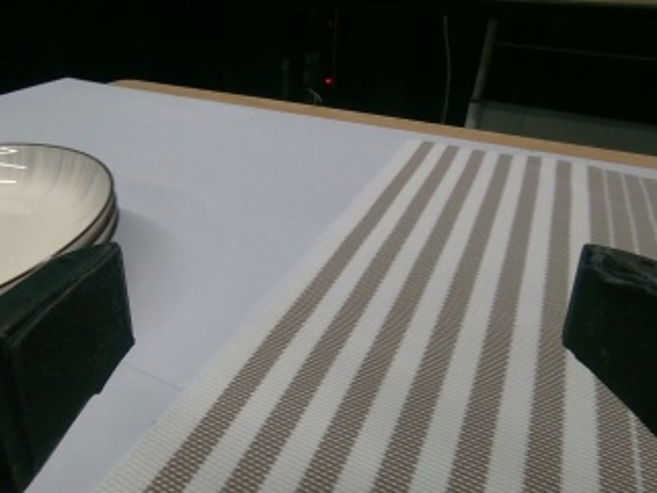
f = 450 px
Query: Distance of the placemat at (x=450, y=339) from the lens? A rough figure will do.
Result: The depth is 205 mm.
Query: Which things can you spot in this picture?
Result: A striped placemat, a stack of pale dishes with dark rims, a white-covered table and two dark gripper fingers.
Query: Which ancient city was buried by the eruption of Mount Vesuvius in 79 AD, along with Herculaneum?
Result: Pompeii
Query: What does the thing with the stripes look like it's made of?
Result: Woven fabric or woven plastic
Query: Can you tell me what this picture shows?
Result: A robot gripper's dark fingers frame a white-topped table with a brown-and-white striped mat and some stacked dishes at the left, against a dark background.
